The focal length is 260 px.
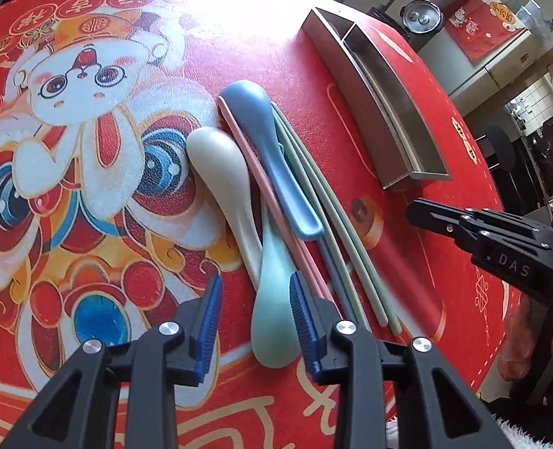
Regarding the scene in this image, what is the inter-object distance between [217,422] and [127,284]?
3.98 inches

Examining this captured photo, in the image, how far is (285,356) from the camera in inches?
5.39

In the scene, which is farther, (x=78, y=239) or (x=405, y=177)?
(x=405, y=177)

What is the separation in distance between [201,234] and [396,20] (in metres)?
1.90

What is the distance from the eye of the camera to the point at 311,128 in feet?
0.73

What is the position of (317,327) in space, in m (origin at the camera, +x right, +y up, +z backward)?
(0.014, -0.035, -0.081)

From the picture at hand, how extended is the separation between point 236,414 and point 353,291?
4.52 inches

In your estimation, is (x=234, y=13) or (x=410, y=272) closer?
(x=410, y=272)

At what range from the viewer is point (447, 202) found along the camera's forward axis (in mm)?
296

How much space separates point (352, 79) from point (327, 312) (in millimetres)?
246

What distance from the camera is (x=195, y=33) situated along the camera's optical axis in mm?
209

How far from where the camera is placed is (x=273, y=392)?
139 mm

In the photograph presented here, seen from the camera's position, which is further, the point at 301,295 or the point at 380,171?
the point at 380,171

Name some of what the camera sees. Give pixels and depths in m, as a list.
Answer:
- mint spoon (272, 317): 0.135 m
- cream spoon (218, 167): 0.153 m
- blue spoon (268, 145): 0.170 m

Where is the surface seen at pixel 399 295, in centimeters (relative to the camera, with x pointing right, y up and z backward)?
(11.1, -6.4, -20.6)

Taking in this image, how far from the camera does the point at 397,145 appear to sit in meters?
0.20

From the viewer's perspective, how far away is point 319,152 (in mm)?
216

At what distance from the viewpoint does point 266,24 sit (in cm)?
26.4
